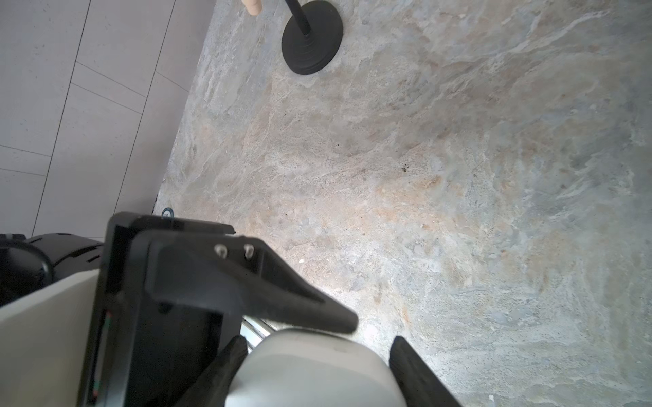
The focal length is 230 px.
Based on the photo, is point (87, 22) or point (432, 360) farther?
point (87, 22)

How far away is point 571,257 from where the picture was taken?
264 mm

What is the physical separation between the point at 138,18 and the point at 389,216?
0.633 m

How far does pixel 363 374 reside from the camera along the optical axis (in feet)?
0.241

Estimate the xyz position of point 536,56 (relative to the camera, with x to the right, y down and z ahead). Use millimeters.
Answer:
(277, -186, 286)

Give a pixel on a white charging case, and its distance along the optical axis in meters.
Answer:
(311, 373), 0.074 meters

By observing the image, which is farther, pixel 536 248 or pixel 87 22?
pixel 87 22

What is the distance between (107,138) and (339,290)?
0.591 m

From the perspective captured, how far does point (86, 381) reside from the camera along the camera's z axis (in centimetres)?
8.7

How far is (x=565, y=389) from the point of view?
0.260 metres

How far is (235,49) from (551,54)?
52.9cm

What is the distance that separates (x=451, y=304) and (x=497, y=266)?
7.3cm

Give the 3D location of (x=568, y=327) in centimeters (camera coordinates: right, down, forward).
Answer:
(29.2, 11.9, 26.2)

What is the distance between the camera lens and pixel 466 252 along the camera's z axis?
12.01 inches

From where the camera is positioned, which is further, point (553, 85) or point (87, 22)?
point (87, 22)

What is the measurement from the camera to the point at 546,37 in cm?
28.3

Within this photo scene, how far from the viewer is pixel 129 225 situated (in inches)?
3.67

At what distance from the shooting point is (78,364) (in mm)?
86
